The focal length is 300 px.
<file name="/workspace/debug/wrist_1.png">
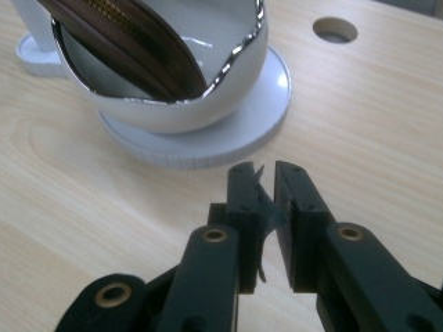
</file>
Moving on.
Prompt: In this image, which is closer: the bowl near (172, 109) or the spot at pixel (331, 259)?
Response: the spot at pixel (331, 259)

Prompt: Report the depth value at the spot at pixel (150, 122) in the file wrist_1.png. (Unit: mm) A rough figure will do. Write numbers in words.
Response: one hundred eighty-six millimetres

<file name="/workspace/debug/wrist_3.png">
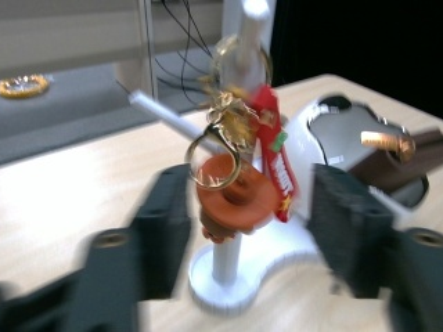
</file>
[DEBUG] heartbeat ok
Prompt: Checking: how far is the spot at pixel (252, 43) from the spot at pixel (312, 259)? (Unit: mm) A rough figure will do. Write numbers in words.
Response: two hundred twenty-three millimetres

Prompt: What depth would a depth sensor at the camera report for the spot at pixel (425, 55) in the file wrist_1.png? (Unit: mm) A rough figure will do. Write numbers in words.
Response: three hundred one millimetres

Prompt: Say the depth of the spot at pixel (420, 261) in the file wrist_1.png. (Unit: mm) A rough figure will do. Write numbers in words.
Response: one hundred eighty-eight millimetres

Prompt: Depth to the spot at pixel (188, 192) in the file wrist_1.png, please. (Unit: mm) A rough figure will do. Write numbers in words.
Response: two hundred eighteen millimetres

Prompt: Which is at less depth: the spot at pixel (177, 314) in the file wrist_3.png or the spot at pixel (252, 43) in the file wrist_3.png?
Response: the spot at pixel (252, 43) in the file wrist_3.png

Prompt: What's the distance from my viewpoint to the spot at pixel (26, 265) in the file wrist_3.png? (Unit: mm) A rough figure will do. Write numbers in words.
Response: two hundred fifty-five millimetres

